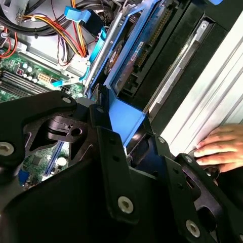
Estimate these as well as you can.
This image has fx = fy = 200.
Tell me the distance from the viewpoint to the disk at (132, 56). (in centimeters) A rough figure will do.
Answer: 14 centimeters.
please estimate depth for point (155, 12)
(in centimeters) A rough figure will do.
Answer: 13 centimeters.
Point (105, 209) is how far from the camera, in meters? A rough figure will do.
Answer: 0.06 meters.
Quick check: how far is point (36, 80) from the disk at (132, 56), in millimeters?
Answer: 251 millimeters.
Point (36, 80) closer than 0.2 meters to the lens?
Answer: No.
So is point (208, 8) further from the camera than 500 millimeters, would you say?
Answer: No.
